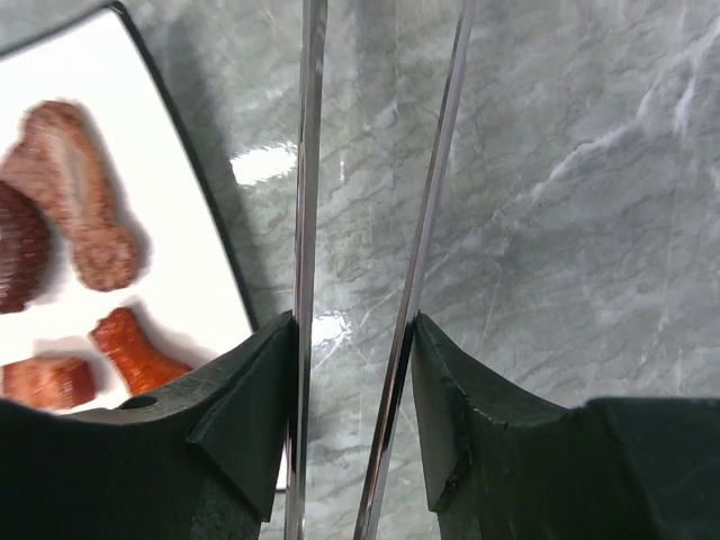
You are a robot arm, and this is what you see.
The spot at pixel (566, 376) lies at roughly 210 mm from the camera.
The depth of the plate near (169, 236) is 193 mm.
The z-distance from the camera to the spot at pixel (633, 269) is 196 mm.
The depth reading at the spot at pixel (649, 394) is 210 mm.
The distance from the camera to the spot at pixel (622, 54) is 177 mm.
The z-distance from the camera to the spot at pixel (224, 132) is 193 mm.
